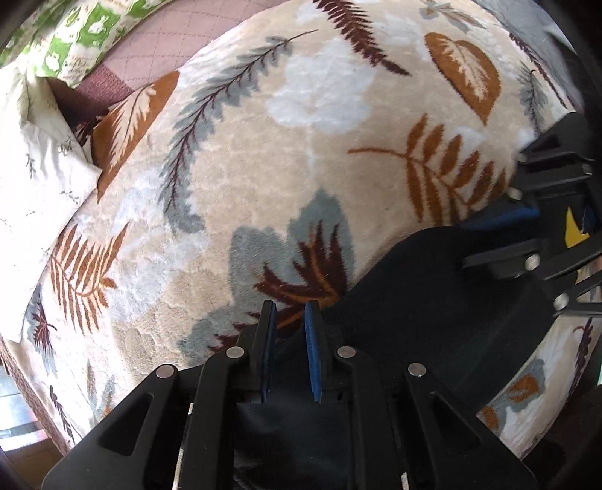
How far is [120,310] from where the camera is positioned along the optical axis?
0.157 meters

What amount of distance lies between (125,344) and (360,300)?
0.193 metres

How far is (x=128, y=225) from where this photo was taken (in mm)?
169

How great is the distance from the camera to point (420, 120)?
0.463ft

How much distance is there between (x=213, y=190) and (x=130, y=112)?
0.178m

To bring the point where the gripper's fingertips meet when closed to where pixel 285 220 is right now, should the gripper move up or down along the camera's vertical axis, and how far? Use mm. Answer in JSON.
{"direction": "up", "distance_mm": 52}

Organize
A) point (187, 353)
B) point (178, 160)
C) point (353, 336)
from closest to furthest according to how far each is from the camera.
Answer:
point (353, 336)
point (187, 353)
point (178, 160)

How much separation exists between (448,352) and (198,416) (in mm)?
142

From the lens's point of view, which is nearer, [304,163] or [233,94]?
[304,163]

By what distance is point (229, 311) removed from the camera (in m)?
0.145

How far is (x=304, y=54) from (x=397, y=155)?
13.8cm

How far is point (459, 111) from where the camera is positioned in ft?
0.447

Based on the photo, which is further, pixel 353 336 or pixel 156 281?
pixel 156 281

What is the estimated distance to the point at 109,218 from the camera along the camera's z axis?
0.175 metres

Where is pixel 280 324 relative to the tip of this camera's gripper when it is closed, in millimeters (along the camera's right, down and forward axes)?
(-6, 14, 9)

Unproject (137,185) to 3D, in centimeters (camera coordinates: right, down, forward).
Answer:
(-13.8, -5.6, 17.4)

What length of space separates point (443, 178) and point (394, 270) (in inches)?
3.15

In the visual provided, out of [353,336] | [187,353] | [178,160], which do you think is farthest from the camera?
[178,160]

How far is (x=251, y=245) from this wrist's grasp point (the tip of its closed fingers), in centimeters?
4.7

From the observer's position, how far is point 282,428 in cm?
11.2

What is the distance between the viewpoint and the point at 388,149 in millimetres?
143

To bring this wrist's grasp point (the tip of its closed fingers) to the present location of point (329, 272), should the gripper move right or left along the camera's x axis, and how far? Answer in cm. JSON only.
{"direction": "right", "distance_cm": 2.5}

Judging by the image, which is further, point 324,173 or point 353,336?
point 324,173

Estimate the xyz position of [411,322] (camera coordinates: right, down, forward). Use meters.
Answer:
(0.071, 0.044, 0.116)

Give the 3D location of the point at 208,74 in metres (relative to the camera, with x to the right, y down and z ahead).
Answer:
(-0.086, -0.183, 0.184)

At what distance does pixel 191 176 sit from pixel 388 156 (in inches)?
5.81

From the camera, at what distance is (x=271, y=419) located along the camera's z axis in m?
0.114
